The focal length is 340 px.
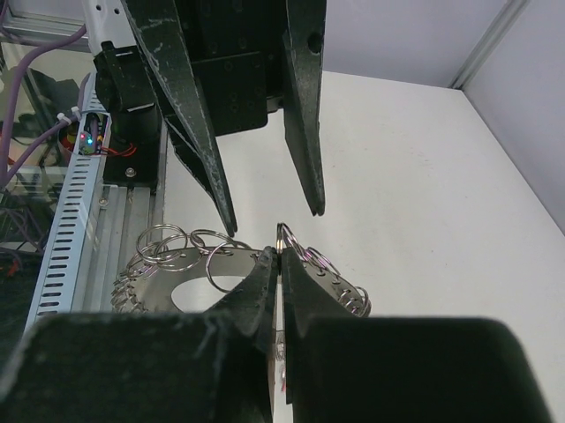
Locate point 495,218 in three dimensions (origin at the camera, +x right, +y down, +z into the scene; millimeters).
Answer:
(377, 9, 606)

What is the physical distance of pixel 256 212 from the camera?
0.492m

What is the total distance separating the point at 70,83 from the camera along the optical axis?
664 millimetres

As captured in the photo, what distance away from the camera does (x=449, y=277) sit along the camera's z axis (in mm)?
506

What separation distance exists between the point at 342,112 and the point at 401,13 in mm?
272

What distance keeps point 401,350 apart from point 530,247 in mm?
691

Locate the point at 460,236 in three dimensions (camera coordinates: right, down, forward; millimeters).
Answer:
(289, 37, 559)

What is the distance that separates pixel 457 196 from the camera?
0.618m

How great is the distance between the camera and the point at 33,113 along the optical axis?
2.350ft

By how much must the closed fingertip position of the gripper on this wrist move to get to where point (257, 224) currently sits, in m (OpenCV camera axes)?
(-0.035, -0.003, 0.331)

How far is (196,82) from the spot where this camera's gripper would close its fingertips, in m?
0.086

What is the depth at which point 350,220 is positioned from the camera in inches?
20.68

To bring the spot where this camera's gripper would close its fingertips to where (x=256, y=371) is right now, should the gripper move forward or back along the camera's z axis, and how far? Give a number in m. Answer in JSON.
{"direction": "back", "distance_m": 0.096}

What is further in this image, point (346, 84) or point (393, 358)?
point (346, 84)

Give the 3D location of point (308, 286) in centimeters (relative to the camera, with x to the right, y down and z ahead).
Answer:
(0.7, 2.1, 9.8)

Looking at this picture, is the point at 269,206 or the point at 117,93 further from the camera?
the point at 269,206

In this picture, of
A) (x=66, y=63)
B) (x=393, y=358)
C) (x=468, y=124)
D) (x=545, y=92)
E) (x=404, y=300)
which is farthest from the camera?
(x=468, y=124)

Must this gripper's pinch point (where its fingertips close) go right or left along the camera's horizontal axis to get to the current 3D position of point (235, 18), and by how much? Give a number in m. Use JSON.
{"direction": "left", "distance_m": 0.022}

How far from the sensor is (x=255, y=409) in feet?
0.200

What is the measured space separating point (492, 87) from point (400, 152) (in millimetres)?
364

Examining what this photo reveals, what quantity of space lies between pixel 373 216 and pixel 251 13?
0.422m

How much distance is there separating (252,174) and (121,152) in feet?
0.623

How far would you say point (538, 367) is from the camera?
45.1 cm

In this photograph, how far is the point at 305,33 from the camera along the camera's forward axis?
0.156 metres

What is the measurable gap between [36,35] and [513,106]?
966 mm

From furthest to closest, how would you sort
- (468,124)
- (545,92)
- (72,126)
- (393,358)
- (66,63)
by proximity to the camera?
(468,124) → (545,92) → (66,63) → (72,126) → (393,358)

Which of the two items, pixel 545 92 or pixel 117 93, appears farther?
pixel 545 92
